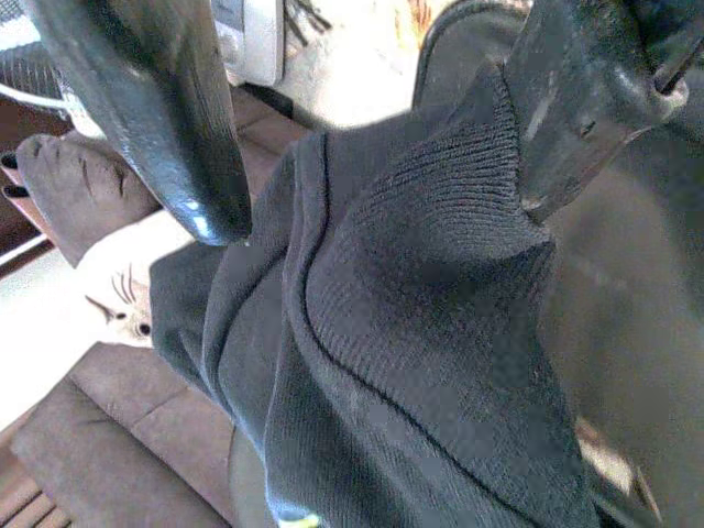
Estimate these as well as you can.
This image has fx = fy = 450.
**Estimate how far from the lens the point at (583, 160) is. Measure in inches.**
2.7 inches

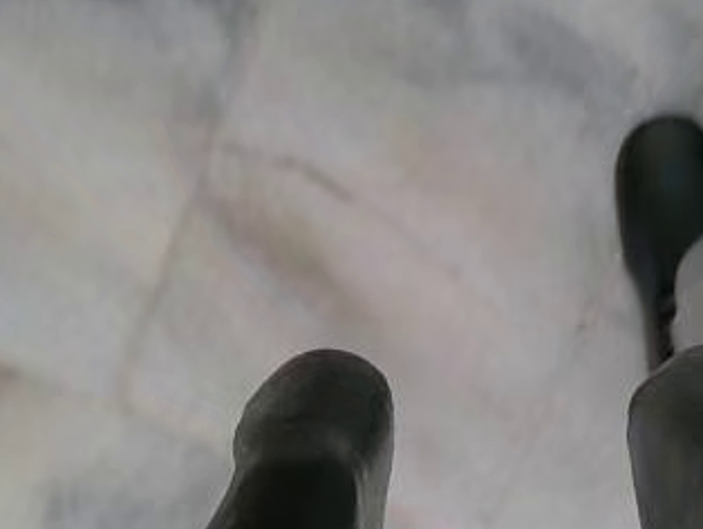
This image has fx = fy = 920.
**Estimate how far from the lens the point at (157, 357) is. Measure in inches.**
23.6 inches

